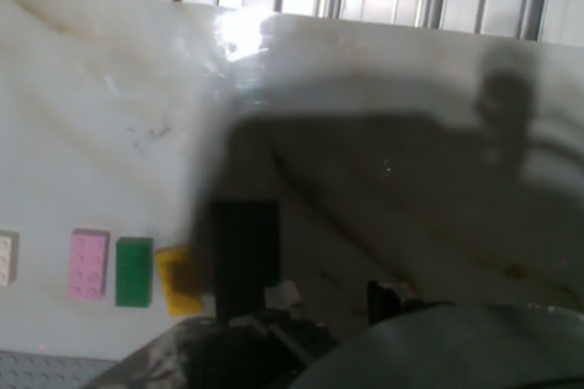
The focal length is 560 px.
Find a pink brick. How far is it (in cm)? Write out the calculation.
Position in the image: (88, 240)
Endpoints: (85, 298), (90, 230)
Size in the image = √((90 - 85)² + (298 - 230)²) = 68 px
Actual size ≈ 3.3 cm
Distance from the camera = focal length × actual size / size in the image = 560 × 3.3 / 68 = 27.2 cm
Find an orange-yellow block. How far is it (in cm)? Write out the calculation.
Position in the image: (173, 257)
Endpoints: (161, 285), (196, 276)
Size in the image = √((196 - 161)² + (285 - 276)²) = 36 px
Actual size ≈ 1.7 cm
Distance from the camera = focal length × actual size / size in the image = 560 × 1.7 / 36 = 26.4 cm
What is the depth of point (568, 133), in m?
0.26
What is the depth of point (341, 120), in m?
0.26
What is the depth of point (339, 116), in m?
0.26
